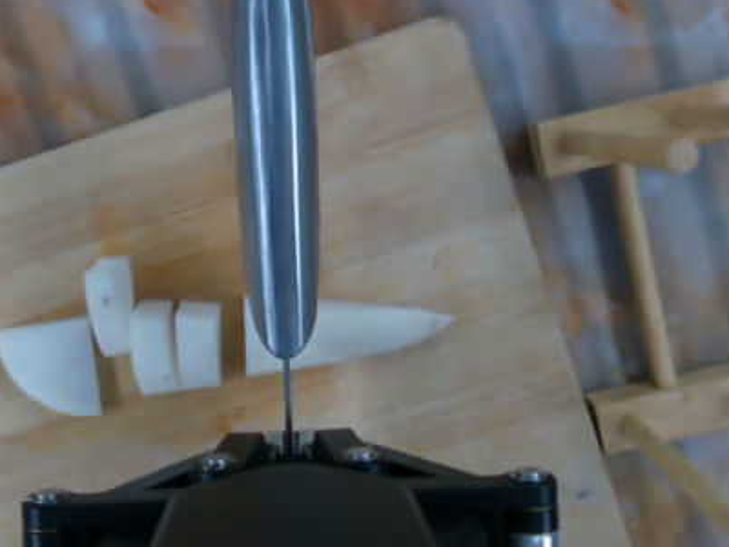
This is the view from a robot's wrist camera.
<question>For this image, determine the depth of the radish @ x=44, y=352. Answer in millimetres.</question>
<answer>316 mm</answer>
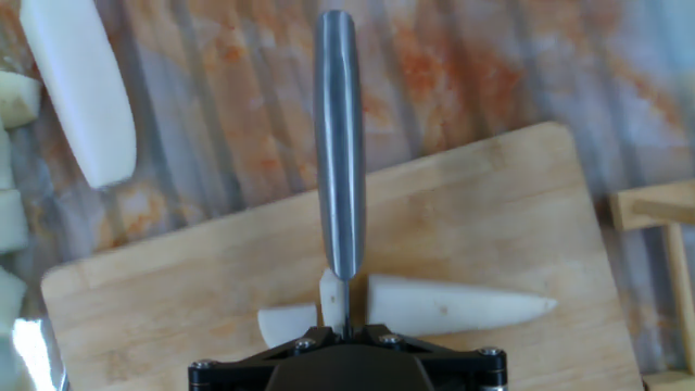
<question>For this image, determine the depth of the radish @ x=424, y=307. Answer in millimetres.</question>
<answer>273 mm</answer>
